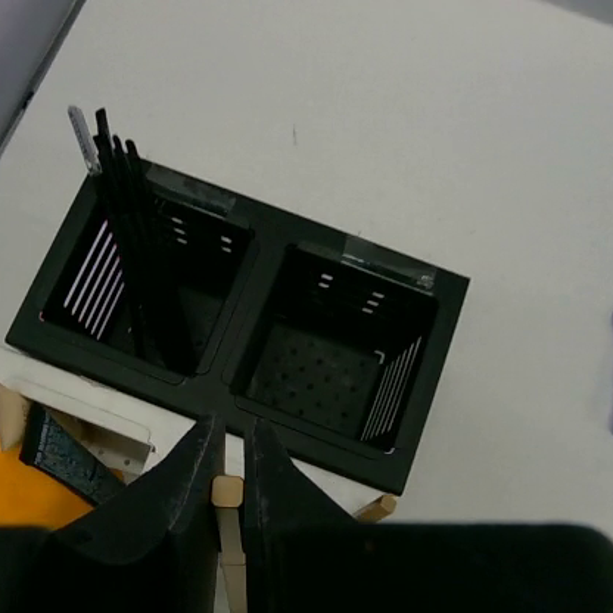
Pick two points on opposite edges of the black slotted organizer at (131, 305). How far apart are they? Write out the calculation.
Physical size ≈ 18.4 cm
Edges: (59, 230), (436, 383)
Apparent size = √((436 - 59)² + (383 - 230)²) = 407 px
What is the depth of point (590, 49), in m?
0.445
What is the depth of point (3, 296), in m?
0.390
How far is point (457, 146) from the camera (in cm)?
42.3
